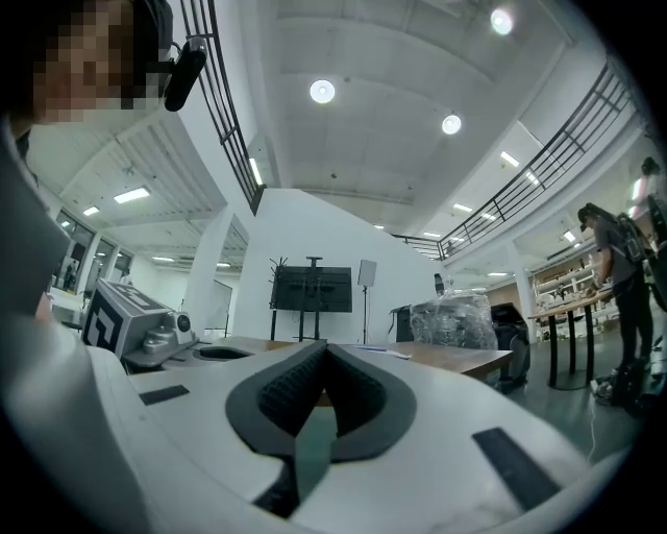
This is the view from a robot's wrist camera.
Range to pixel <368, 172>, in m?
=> 4.922
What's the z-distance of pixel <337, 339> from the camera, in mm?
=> 2298
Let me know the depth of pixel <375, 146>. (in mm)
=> 4014
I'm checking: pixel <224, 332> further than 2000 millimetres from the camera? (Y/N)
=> Y.
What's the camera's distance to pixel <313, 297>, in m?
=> 2.201
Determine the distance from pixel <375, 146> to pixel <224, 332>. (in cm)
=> 642.3
